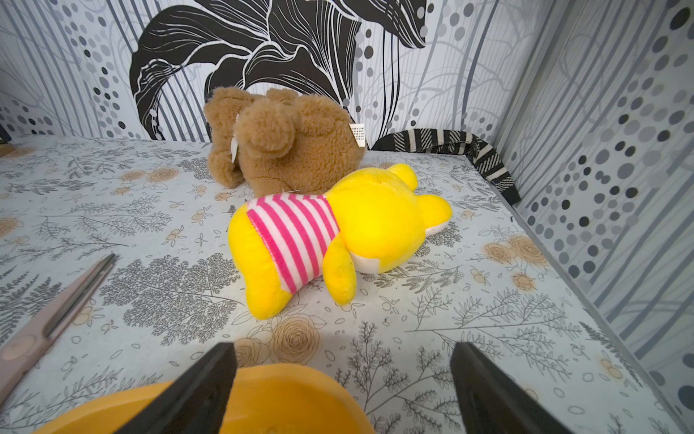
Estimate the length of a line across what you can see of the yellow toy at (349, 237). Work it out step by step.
True size ≈ 18.8 cm
Edges: (238, 268), (450, 209)
Size in the image = √((450 - 238)² + (268 - 209)²) = 220 px
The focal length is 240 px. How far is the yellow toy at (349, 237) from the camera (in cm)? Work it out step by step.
Depth = focal length × true size / size in the image = 240 × 18.8 / 220 = 20.5 cm
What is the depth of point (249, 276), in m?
0.182
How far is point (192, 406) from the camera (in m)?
0.070
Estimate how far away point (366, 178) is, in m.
0.216
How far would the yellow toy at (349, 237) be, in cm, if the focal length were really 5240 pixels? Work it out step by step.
Depth = focal length × true size / size in the image = 5240 × 18.8 / 220 = 447.8 cm
